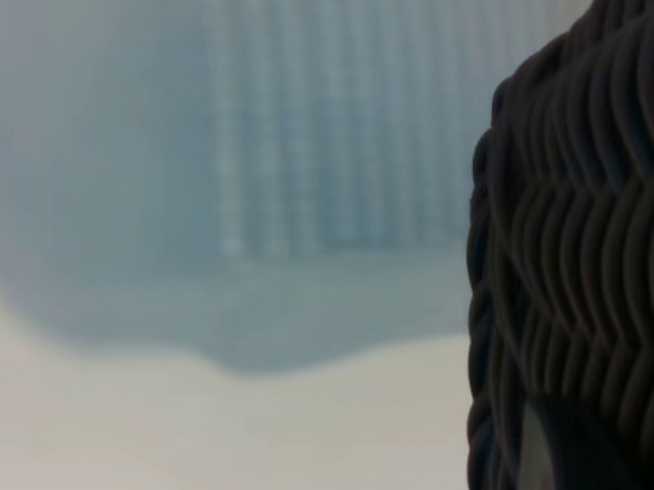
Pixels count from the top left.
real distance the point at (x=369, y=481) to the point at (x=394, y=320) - 6.1 cm
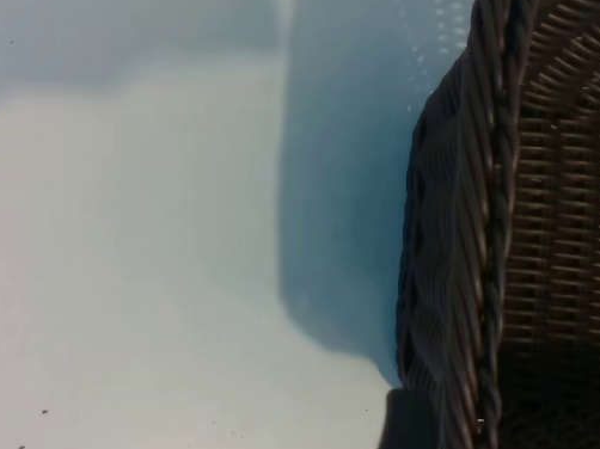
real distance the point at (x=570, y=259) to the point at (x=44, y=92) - 23.8 cm
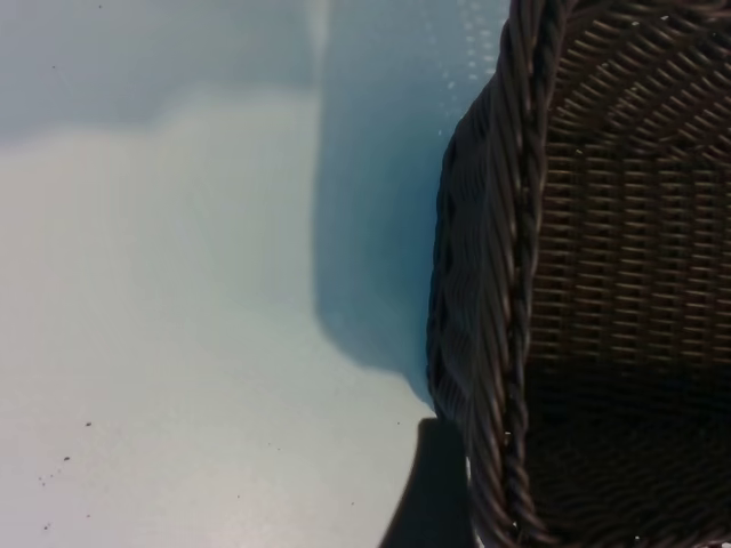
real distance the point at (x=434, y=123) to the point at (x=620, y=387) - 16.0 cm
